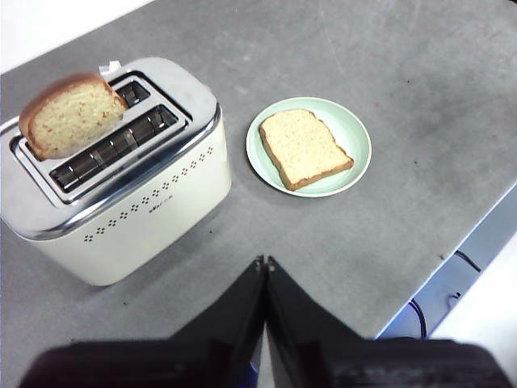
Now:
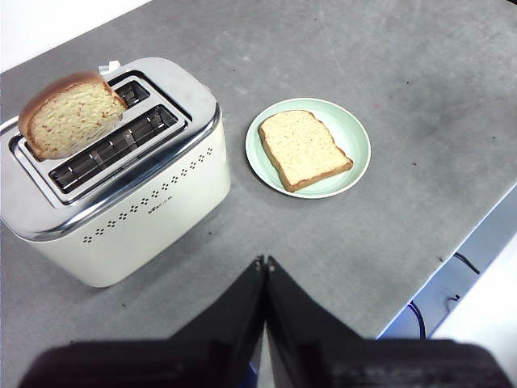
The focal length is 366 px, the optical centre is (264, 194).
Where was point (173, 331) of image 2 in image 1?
[174, 330]
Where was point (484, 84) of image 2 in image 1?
[484, 82]
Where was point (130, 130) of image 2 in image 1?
[130, 130]
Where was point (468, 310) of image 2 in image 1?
[469, 309]
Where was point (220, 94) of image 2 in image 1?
[221, 93]
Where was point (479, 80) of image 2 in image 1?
[479, 78]
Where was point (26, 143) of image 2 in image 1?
[26, 143]
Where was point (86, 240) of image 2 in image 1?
[86, 239]
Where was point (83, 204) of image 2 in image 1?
[84, 204]
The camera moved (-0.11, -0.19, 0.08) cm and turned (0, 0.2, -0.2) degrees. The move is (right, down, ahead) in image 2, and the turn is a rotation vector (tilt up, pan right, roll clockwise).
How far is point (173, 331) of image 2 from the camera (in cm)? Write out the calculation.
In image 1: (174, 330)
Lens distortion: small
Without the rotation = (174, 330) rotated by (0, -0.2, 0.2) degrees = (172, 330)
Disparity in x = 172 − 173 = -1 px, too small to triangulate
Depth by eye ≈ 47.7 cm
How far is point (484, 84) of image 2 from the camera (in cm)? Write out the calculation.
In image 1: (484, 82)
Lens distortion: small
Without the rotation = (484, 82) rotated by (0, -0.2, 0.2) degrees = (483, 83)
Disparity in x = 483 − 484 = -1 px, too small to triangulate
Depth by eye ≈ 69.9 cm
